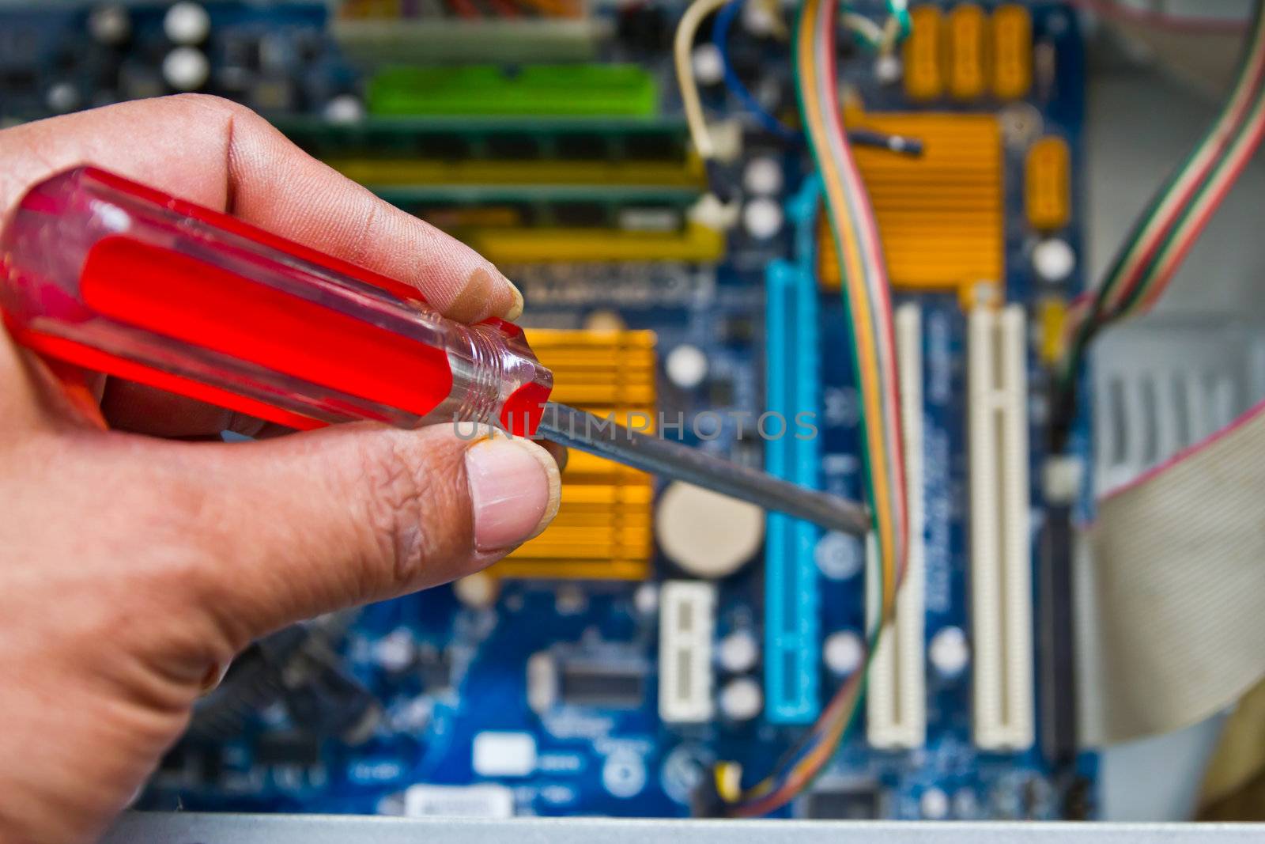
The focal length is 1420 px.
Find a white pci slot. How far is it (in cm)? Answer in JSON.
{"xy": [998, 529], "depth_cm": 27.2}
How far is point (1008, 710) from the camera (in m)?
0.265
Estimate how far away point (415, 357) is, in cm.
17.7
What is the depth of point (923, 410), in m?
0.282
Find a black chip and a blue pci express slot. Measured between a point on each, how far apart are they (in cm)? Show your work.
Black chip: pixel (602, 685), depth ≈ 27.3 cm
Blue pci express slot: pixel (791, 467), depth ≈ 27.5 cm
Difference across the image ≈ 5.5 cm
Depth difference = 27.5 − 27.3 = 0.2 cm
Total distance = √(difference across the image² + depth difference²) = √(5.5² + 0.2²) = 5.5 cm
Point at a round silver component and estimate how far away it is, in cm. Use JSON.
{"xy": [708, 531], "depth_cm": 27.4}
